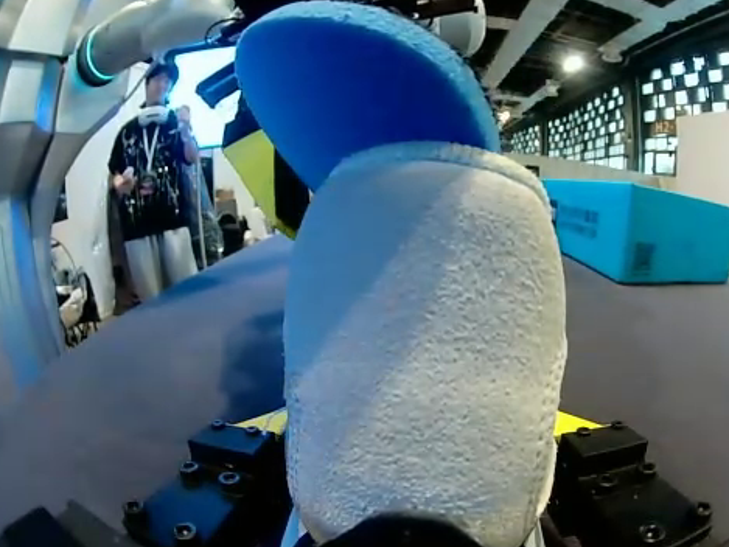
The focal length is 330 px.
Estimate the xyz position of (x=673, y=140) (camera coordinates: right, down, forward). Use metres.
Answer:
(5.288, -2.522, 3.452)

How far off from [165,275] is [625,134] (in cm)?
752.7

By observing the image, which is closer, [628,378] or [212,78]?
[212,78]

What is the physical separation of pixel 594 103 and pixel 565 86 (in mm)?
846

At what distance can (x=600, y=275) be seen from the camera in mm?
385

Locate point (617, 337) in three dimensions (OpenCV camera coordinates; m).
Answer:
(0.214, 0.054, 0.214)

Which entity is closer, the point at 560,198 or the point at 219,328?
the point at 219,328

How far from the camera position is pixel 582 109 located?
18.055 ft

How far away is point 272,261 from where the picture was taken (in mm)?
538

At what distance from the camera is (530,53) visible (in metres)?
5.203

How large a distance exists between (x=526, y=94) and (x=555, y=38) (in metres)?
1.777

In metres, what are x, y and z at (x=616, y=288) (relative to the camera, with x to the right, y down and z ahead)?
(0.322, 0.016, 0.331)

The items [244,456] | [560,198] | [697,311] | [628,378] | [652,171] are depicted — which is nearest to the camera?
[244,456]

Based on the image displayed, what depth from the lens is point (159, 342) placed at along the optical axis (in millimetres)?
257

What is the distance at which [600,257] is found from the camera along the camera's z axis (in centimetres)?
39.3

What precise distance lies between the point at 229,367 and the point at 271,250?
439 millimetres

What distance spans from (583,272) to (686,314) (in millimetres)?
183

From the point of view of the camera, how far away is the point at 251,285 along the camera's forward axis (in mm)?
415

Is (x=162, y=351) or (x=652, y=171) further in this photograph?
(x=652, y=171)

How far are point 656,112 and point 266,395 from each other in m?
7.186

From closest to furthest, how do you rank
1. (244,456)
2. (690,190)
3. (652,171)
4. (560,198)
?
1. (244,456)
2. (560,198)
3. (690,190)
4. (652,171)

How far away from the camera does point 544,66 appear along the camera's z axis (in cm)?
541.5

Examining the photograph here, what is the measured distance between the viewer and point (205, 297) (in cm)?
37.6
